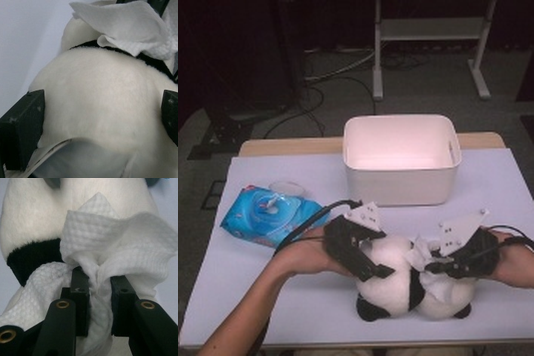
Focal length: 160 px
How far does the camera sit from the surface at [43, 201], in cm? Tell me briefly. 13 cm from the camera.
Between the white wipe seen at [115, 252] and the surface at [18, 199], which is further from where the shot was taken? Tell me briefly. The surface at [18, 199], by depth.
Given the surface at [127, 295] and the surface at [18, 201], return the one farther from the camera. Tell me briefly. The farther one is the surface at [18, 201].
